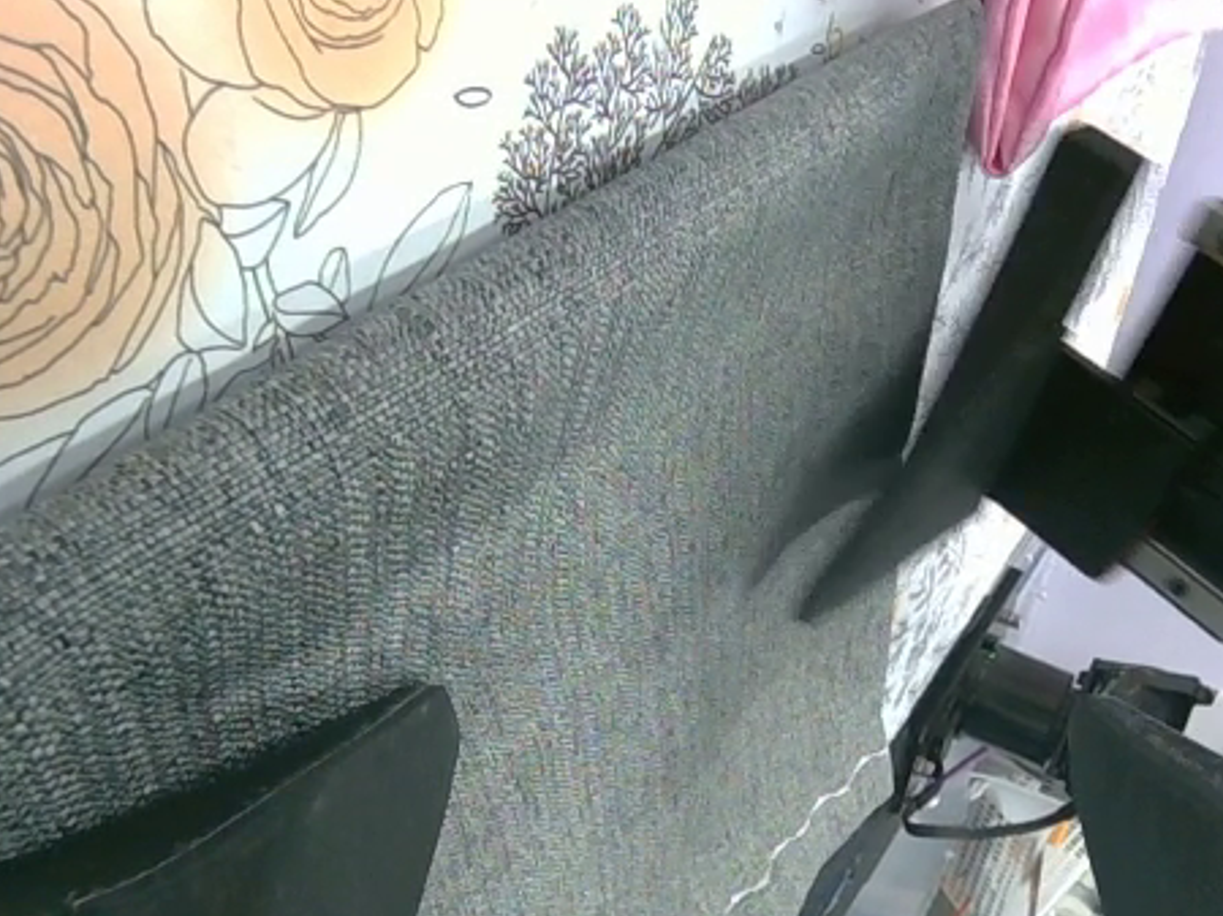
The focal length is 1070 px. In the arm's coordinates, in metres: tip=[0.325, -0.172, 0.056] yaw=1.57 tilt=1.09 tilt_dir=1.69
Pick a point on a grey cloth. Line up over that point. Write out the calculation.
Grey cloth: at (509, 496)
Spot straight below the gripper: (522, 616)
Error right in the image ≈ 0.001 m
Error up in the image ≈ 0.023 m
Image right, in the arm's axes = (cos(yaw), sin(yaw)) = (cos(1.57), sin(1.57)) = (0.001, 1.000)
Image up, in the arm's axes = (-sin(yaw), cos(yaw)) = (-1.000, 0.001)
Move = error right × image right + error up × image up = 0.001 × (0.001, 1.000) + 0.023 × (-1.000, 0.001) = (-0.023, 0.001) m
Goal = tip + move = (0.325, -0.172) + (-0.023, 0.001) = (0.302, -0.171) m
Length of the move = √((-0.023)² + 0.001²) = 0.023 m
Lined up before moving (within 0.02 m)? 0.023 ≥ 0.02, so no
